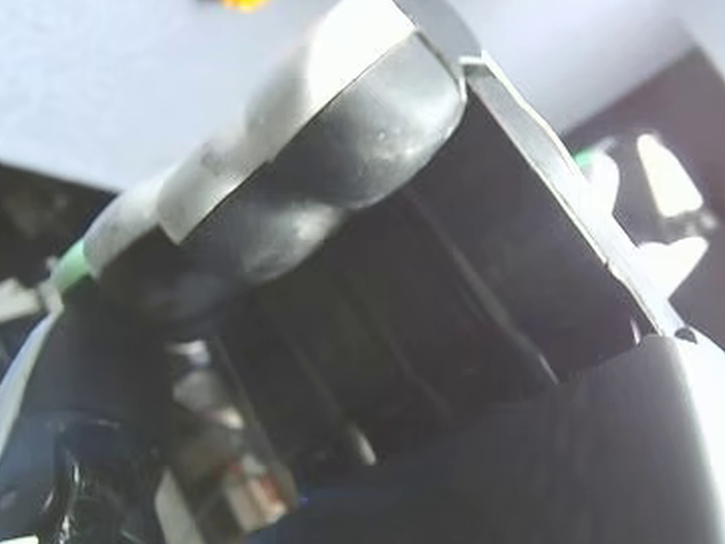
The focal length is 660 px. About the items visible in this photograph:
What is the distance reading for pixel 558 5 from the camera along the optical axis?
0.541 m

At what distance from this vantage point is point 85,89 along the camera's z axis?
1.237ft

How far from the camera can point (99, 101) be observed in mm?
391

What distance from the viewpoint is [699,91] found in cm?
85.6

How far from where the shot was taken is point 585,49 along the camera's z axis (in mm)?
637

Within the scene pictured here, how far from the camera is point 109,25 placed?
0.347m

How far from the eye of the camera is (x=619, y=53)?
68.7cm
